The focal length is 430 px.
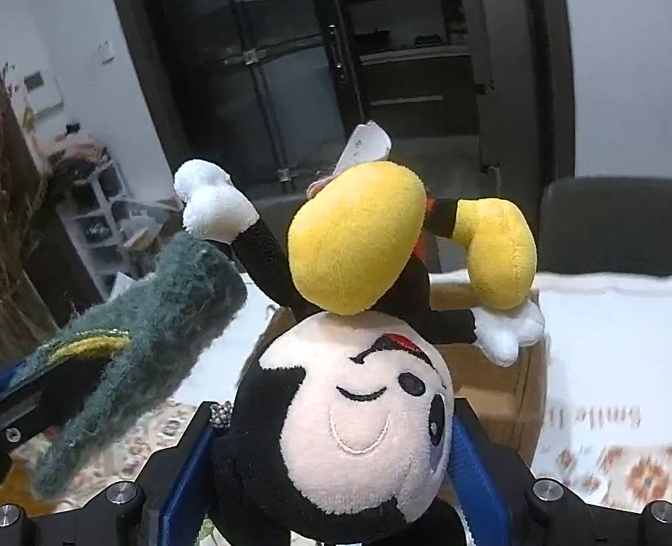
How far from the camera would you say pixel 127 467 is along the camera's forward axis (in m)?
0.446

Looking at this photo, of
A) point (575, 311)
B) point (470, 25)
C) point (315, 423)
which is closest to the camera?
point (315, 423)

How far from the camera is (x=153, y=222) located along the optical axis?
5.551 feet

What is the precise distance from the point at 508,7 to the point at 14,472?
5.659 feet

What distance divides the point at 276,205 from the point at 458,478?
2.235 feet

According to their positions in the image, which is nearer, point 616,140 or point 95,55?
point 616,140

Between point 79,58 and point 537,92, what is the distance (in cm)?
189.2

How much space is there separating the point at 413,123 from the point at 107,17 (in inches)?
95.41

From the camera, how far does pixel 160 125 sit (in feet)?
5.240

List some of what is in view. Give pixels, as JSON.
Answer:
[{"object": "cardboard box", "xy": [491, 381]}]

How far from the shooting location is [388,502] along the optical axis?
8.1cm

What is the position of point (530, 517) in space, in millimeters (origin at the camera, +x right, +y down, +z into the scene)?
(38, 47, 66)

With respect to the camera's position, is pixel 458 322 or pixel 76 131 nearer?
pixel 458 322

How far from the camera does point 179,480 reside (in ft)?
0.255

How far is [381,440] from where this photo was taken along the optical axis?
0.083 metres

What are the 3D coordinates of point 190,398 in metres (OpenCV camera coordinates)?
(-0.195, 0.167, 0.529)

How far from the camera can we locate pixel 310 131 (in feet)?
5.163

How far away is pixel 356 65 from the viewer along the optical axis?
4.506 feet
